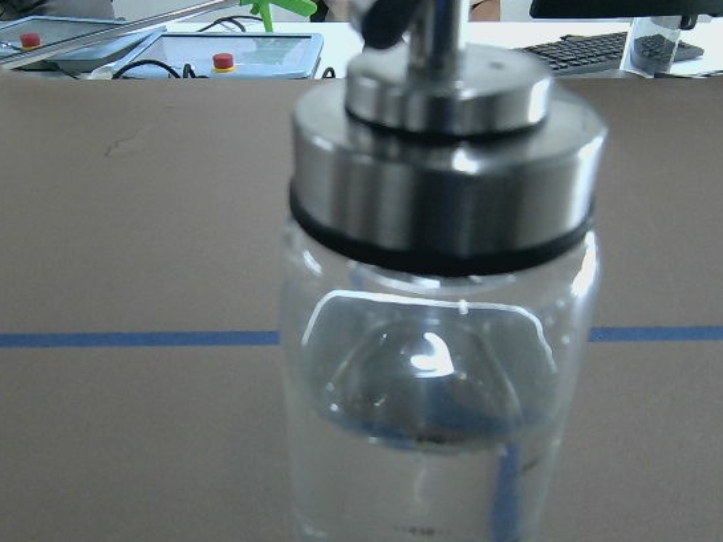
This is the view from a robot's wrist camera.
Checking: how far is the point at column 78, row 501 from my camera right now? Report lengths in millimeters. 226 mm
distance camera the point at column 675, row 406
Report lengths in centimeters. 27.1 cm
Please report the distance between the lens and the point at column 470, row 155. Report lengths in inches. 3.4 in
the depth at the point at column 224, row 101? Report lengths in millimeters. 570 mm
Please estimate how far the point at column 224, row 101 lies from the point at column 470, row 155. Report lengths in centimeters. 52.3 cm
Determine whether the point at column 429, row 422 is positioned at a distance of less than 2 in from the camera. no
